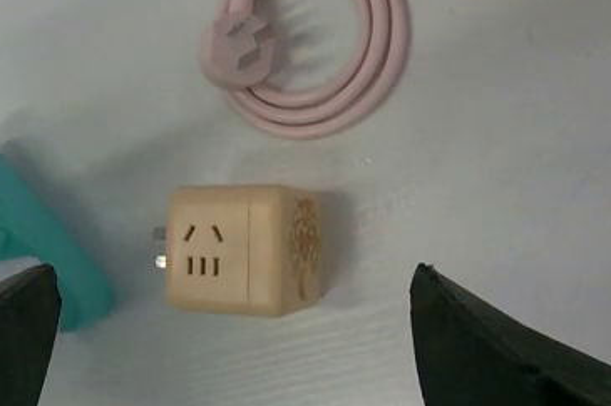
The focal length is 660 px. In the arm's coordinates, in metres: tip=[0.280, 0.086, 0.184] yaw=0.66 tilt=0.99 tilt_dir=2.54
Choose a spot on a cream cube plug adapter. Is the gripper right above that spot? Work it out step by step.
Cream cube plug adapter: at (243, 241)
Spot straight below the gripper: (403, 261)
Error right in the image ~ -0.054 m
Error up in the image ~ 0.009 m
Image right, in the arm's axes = (cos(yaw), sin(yaw)) = (cos(0.66), sin(0.66)) = (0.790, 0.613)
Image up, in the arm's axes = (-sin(yaw), cos(yaw)) = (-0.613, 0.790)
Move = error right * image right + error up * image up = -0.054 * (0.790, 0.613) + 0.009 * (-0.613, 0.790) = (-0.048, -0.026) m
Goal = tip + move = (0.280, 0.086) + (-0.048, -0.026) = (0.232, 0.060) m
Distance to move = sqrt((-0.048)**2 + (-0.026)**2) = 0.055 m
Lined up (within 0.02 m)? 0.055 >= 0.02, so no
